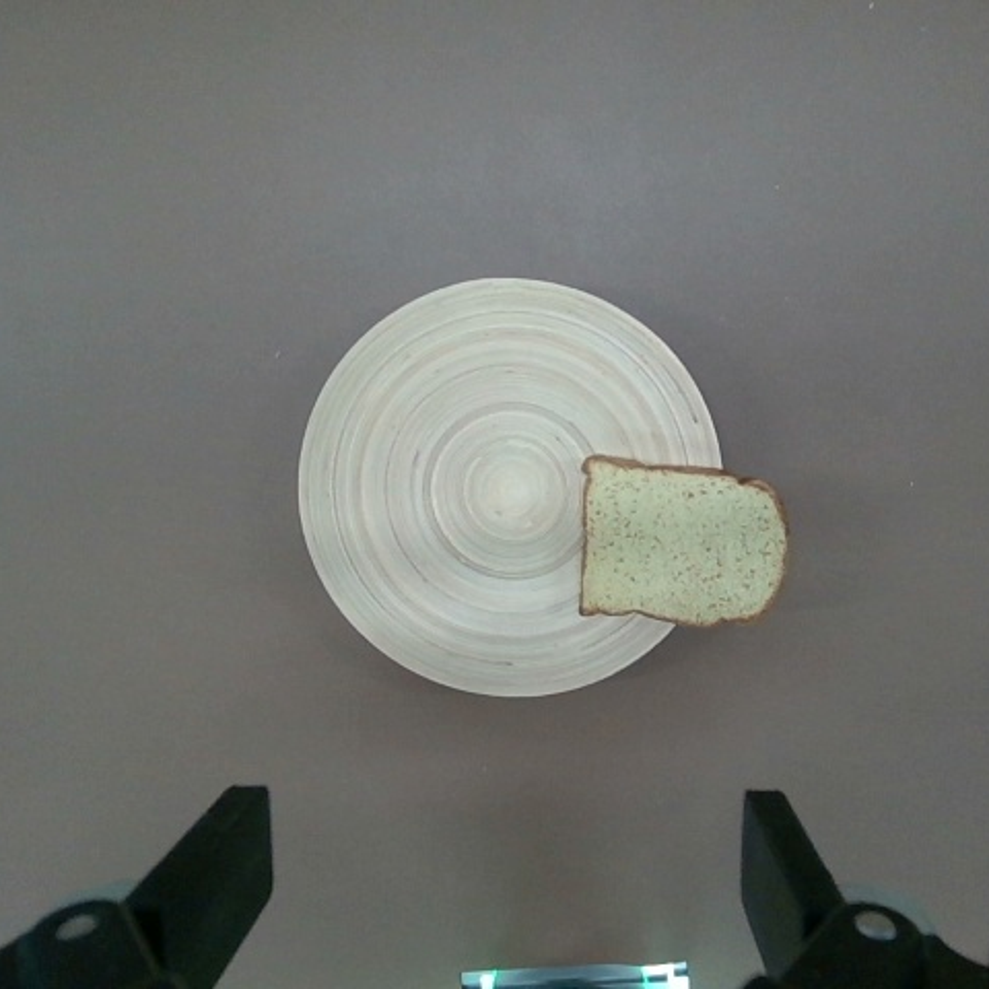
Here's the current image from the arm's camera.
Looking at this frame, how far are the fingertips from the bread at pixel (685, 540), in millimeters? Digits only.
393
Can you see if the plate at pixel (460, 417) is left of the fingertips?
Yes
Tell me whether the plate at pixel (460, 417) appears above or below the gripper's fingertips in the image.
Above
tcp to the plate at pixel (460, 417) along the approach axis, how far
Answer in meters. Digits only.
0.416
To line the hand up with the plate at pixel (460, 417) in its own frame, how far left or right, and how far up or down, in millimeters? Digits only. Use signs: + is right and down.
[-62, -88]
